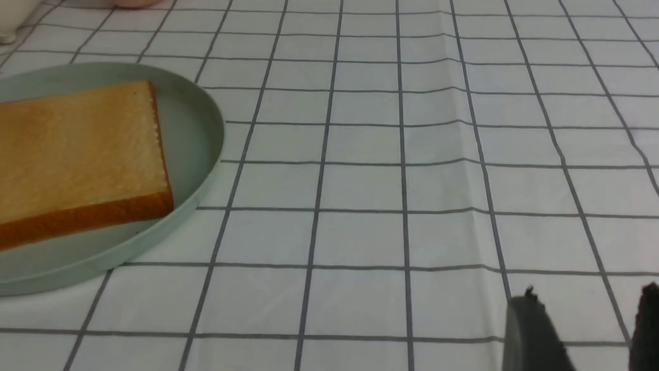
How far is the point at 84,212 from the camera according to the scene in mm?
294

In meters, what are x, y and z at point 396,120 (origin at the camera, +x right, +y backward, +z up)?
(0.044, -0.371, 0.042)

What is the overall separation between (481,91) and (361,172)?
12.1cm

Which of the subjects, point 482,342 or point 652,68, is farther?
point 652,68

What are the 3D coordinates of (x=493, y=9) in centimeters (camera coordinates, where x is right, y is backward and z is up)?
(13.9, -48.1, 14.9)

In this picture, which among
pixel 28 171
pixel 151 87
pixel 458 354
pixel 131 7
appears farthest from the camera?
pixel 131 7

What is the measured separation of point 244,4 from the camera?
0.495 m

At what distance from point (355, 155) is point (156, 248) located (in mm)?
125

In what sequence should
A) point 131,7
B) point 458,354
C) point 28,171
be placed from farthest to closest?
point 131,7
point 28,171
point 458,354

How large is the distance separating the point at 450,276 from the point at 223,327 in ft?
0.357

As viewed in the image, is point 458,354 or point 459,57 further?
point 459,57

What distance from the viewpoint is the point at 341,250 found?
0.950 ft

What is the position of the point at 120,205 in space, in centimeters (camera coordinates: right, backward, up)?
(-10.5, -29.7, -1.0)

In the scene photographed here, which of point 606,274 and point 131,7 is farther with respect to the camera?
point 131,7

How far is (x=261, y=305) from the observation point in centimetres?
26.7

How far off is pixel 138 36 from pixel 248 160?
0.583 feet

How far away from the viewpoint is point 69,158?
308 millimetres

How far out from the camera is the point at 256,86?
40.7 centimetres

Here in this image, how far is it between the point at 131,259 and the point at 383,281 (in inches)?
4.96

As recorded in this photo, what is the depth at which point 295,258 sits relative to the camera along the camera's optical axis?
28.7 cm

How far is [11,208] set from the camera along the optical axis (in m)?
0.286

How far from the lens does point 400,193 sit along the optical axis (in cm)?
31.8
